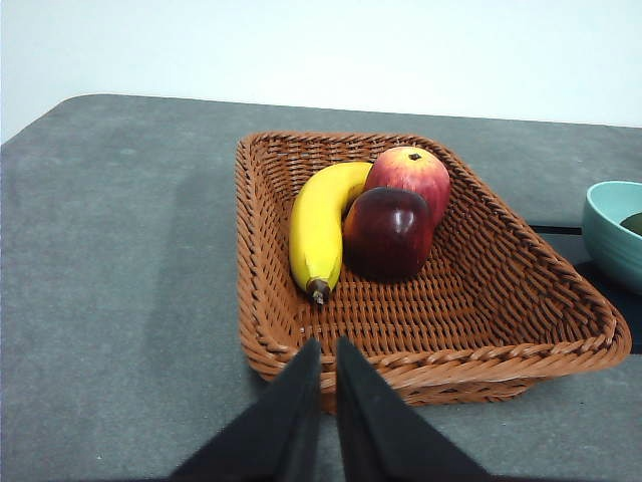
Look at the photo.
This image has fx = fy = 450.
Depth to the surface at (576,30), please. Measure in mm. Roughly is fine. 673
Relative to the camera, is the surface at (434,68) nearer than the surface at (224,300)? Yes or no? No.
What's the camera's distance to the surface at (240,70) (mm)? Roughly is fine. 663
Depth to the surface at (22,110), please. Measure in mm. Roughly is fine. 655
